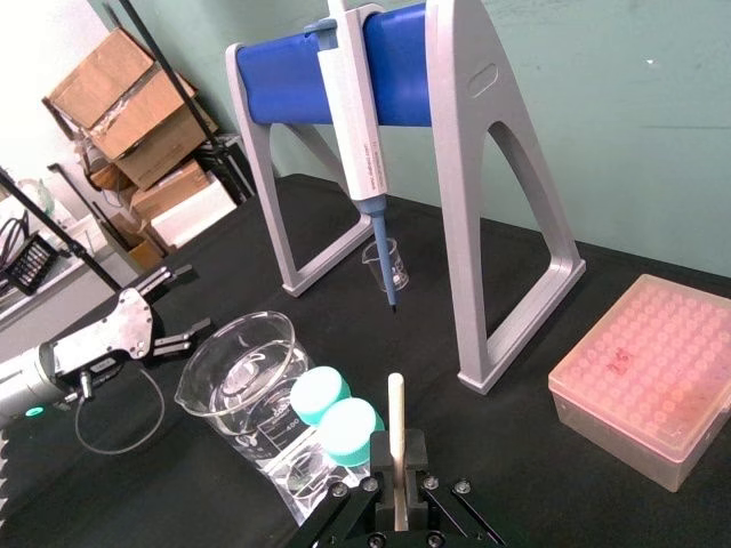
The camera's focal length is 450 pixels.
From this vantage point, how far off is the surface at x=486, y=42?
Looks like 26 centimetres.
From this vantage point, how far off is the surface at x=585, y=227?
Looks like 81 centimetres.
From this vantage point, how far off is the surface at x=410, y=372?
Looks like 41 centimetres.
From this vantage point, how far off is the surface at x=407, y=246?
Looks like 56 centimetres.
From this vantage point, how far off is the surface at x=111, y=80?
Looks like 158 centimetres.
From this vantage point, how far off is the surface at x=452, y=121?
Looks like 26 centimetres.
